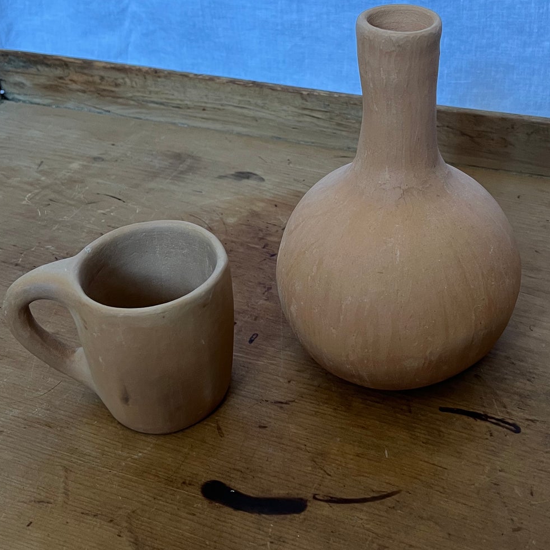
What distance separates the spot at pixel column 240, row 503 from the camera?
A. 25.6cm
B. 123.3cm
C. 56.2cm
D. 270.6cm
C
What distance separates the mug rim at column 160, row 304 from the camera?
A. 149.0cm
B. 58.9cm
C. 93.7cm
B
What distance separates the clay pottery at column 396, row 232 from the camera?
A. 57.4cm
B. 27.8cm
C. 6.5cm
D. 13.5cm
A
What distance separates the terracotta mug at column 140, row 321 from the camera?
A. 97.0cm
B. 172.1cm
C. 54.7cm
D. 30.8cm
C
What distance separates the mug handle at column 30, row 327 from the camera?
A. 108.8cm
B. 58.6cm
B
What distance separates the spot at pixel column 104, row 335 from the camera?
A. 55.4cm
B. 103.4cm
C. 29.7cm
A
